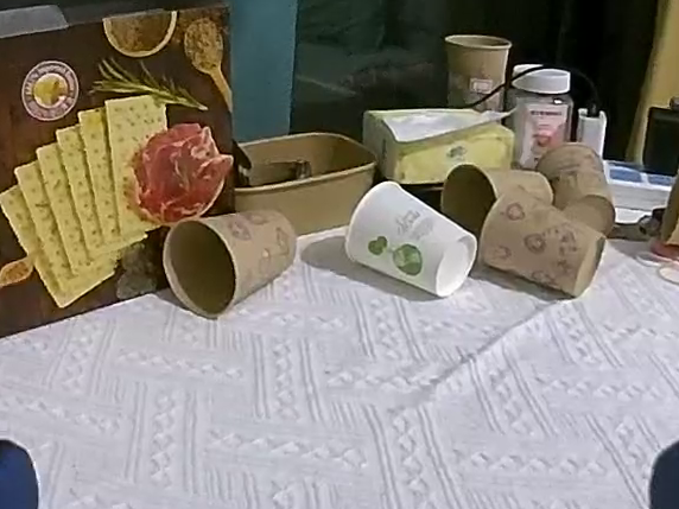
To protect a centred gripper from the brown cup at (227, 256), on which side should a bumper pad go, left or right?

left

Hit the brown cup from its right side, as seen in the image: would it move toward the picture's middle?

no

